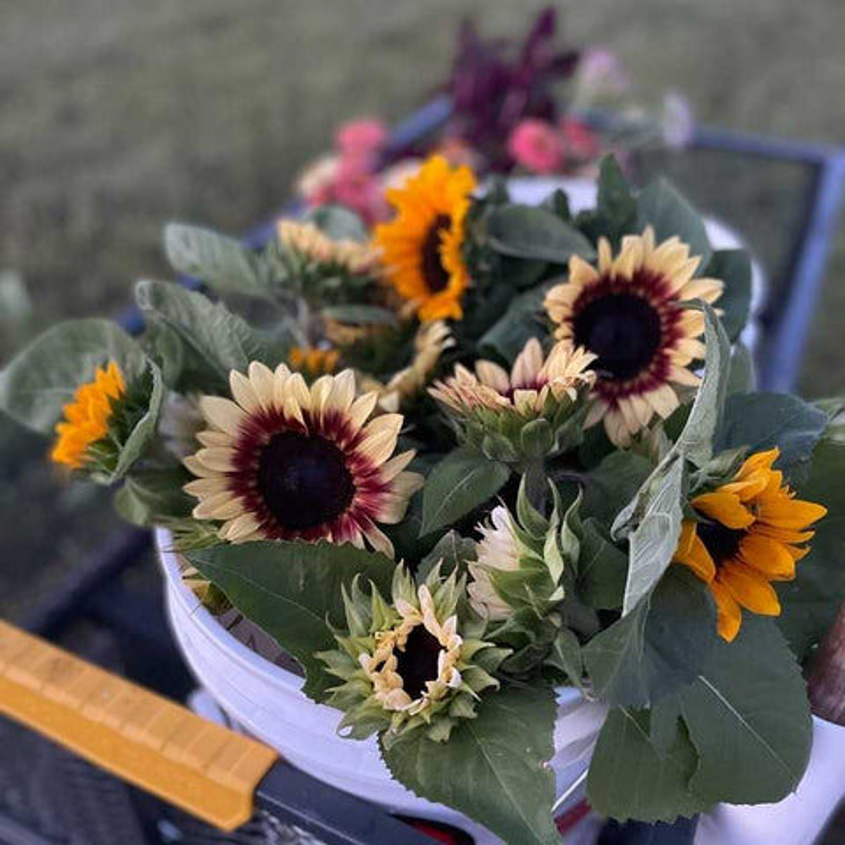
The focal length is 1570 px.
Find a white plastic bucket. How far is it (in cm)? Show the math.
Position in the image: (317, 724)
Endpoints: (176, 639), (574, 798)
Size in pixels = √((574 − 176)² + (798 − 639)²) = 429 px
Real size ≈ 24.4 cm
Depth = focal length × real size ÷ size in pixels = 1570 × 24.4 ÷ 429 = 89.3 cm
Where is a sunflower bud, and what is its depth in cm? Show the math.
Position in the image: (411, 659)
Endpoints: (342, 729), (465, 602)
Size in pixels = √((465 − 342)² + (729 − 602)²) = 177 px
Real size ≈ 9.3 cm
Depth = focal length × real size ÷ size in pixels = 1570 × 9.3 ÷ 177 = 82.5 cm
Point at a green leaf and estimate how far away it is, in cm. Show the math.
Position in the image: (294, 592)
Endpoints: (185, 553), (388, 594)
Size in pixels = √((388 − 185)² + (594 − 553)²) = 207 px
Real size ≈ 11.3 cm
Depth = focal length × real size ÷ size in pixels = 1570 × 11.3 ÷ 207 = 85.7 cm
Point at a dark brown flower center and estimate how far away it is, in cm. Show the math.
Position in the image: (303, 479)
Endpoints: (270, 440), (337, 516)
Size in pixels = √((337 − 270)² + (516 − 440)²) = 101 px
Real size ≈ 5.9 cm
Depth = focal length × real size ÷ size in pixels = 1570 × 5.9 ÷ 101 = 91.7 cm
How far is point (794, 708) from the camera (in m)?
0.857
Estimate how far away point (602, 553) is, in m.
0.847
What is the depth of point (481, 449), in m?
0.900
